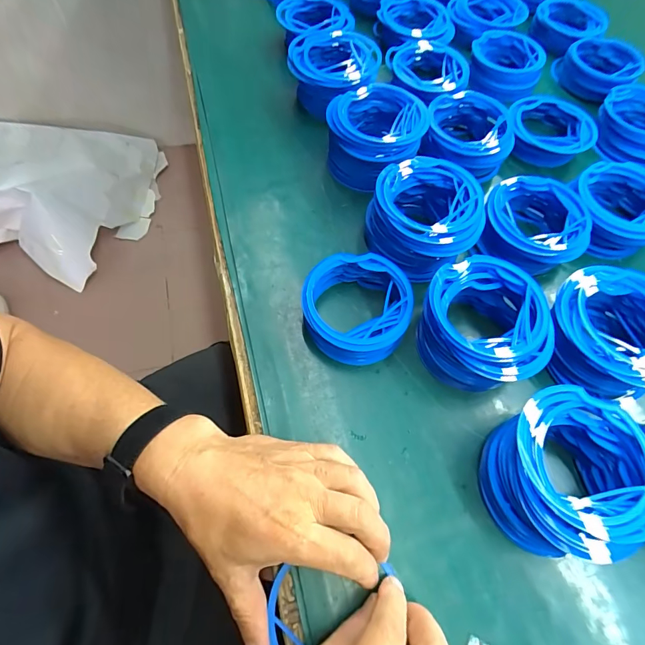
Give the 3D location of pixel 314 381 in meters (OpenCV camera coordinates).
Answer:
(-0.007, 0.052, 0.342)

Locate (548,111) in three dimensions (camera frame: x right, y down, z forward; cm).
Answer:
(29.7, -27.7, 50.7)

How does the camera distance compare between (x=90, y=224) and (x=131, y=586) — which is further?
(x=90, y=224)

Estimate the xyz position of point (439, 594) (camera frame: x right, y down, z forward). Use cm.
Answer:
(8.3, 19.3, 27.4)

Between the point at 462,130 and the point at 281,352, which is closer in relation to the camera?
the point at 281,352

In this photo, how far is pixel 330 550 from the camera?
244 mm

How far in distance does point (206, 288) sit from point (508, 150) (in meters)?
1.113

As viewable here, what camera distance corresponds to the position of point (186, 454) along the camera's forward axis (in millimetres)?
266

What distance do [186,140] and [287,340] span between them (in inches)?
58.47

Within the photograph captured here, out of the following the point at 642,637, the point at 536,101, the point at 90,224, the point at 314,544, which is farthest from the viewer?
the point at 90,224

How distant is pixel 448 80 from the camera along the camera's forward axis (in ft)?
1.624

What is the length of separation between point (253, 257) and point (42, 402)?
0.216m

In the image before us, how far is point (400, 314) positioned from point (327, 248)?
0.111 meters

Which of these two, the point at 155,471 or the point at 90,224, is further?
the point at 90,224

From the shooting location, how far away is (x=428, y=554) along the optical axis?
0.934 ft

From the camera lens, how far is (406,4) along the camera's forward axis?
560mm

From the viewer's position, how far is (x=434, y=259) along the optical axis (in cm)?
36.7

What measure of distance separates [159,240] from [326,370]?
1188mm

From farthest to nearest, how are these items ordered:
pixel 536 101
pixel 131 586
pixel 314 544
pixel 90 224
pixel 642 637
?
1. pixel 90 224
2. pixel 536 101
3. pixel 131 586
4. pixel 642 637
5. pixel 314 544

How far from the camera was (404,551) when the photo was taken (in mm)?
285

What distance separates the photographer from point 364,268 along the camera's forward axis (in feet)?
1.211

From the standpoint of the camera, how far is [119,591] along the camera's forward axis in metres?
0.371

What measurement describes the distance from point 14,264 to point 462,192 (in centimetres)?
146.5
